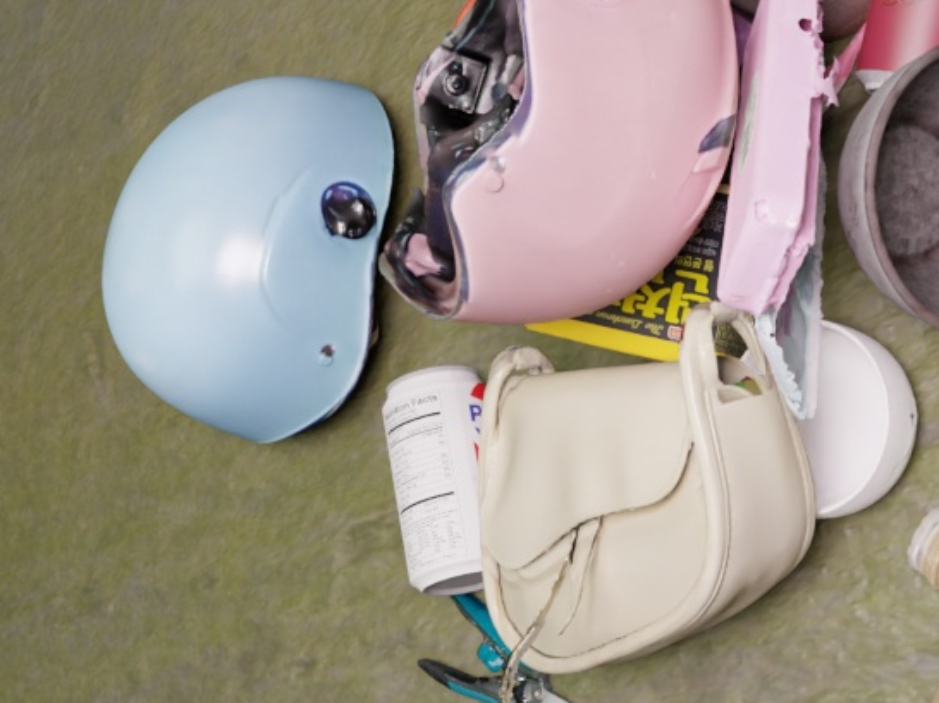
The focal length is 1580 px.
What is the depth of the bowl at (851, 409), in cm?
83.6
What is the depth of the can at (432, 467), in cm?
99.6
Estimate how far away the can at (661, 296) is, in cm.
90.2
